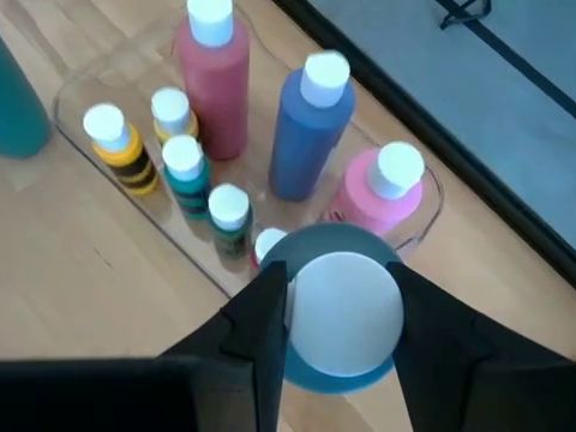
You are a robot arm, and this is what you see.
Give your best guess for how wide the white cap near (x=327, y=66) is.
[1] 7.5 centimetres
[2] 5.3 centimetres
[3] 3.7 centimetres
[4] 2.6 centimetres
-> 4
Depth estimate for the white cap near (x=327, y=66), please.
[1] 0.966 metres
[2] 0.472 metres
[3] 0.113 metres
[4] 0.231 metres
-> 4
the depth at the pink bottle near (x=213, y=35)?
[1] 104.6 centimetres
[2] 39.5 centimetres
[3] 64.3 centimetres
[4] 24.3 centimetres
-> 4
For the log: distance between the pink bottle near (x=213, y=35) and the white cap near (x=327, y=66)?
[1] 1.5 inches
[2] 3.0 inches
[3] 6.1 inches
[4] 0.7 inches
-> 2
